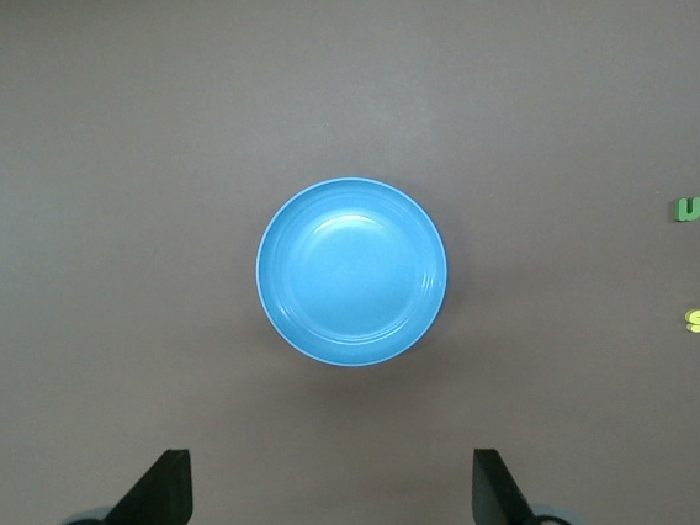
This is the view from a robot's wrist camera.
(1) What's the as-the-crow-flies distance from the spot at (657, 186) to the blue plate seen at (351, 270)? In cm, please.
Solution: 33.6 cm.
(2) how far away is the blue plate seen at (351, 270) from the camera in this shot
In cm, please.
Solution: 51.1 cm.
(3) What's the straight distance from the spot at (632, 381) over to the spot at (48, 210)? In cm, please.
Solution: 67.1 cm.
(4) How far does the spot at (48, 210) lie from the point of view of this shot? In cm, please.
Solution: 52.3 cm.
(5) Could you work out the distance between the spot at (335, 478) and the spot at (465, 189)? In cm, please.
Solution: 35.9 cm.
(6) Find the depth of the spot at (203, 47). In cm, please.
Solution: 49.8 cm.
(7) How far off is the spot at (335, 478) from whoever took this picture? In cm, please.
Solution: 54.6 cm.
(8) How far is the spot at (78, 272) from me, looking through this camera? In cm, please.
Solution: 53.0 cm.
